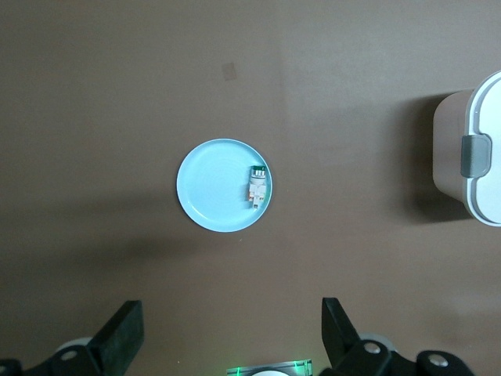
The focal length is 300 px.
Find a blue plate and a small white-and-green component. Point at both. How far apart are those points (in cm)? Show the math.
Blue plate: at (207, 197), depth ~ 60.1 cm
Small white-and-green component: at (257, 187), depth ~ 56.9 cm
Offset in the image plane ~ 10.0 cm
Depth offset = 60.1 - 56.9 = 3.2 cm
Total distance = sqrt(offset in the image plane**2 + depth offset**2) = sqrt(10.0**2 + 3.2**2) = 10.5 cm
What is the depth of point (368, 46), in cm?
55.2
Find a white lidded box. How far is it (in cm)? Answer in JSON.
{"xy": [485, 117], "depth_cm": 44.1}
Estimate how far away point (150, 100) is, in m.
0.563
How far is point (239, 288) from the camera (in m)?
0.645
